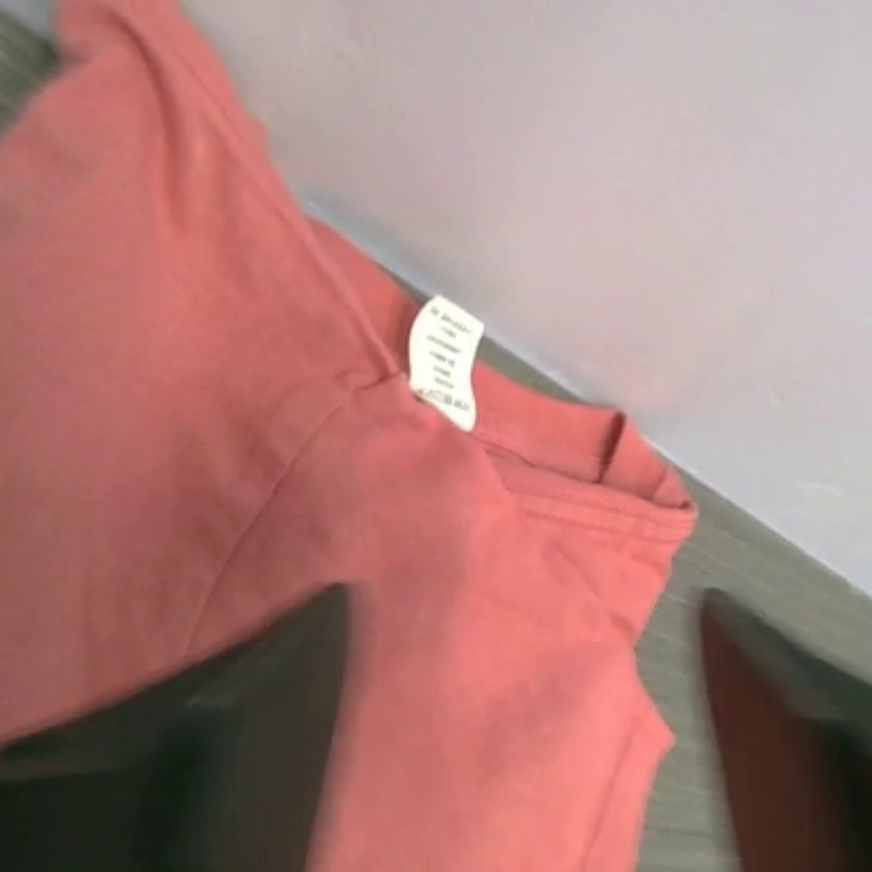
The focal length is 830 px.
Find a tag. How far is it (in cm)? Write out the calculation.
Position in the image: (442, 343)
Edges: (440, 411), (448, 301)
Size in the image = sqrt((448 - 440)^2 + (411 - 301)^2) = 110 px
Real size ≈ 3.4 cm
Depth = focal length * real size / size in the image = 830 * 3.4 / 110 = 25.7 cm
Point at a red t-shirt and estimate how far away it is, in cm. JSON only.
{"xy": [142, 423], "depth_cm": 18.3}
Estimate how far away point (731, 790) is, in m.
0.12
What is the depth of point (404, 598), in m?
0.23
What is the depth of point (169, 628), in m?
0.18
